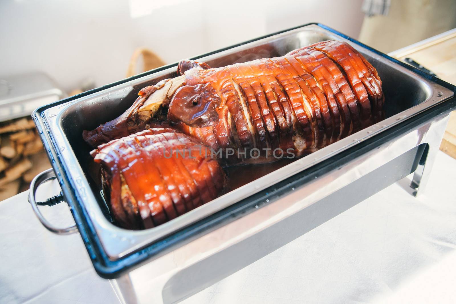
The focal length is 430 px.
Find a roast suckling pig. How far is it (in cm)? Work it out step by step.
Location: (236, 120)
Endpoints: (103, 163), (375, 72)
Size in pixels = sqrt((375 - 103)^2 + (163 - 72)^2) = 287 px
Real size: about 37.9 cm
Distance from the camera = focal length * real size / size in pixels = 430 * 37.9 / 287 = 56.8 cm
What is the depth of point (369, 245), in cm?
57.1
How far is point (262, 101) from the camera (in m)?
0.551
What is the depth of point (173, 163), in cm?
48.4
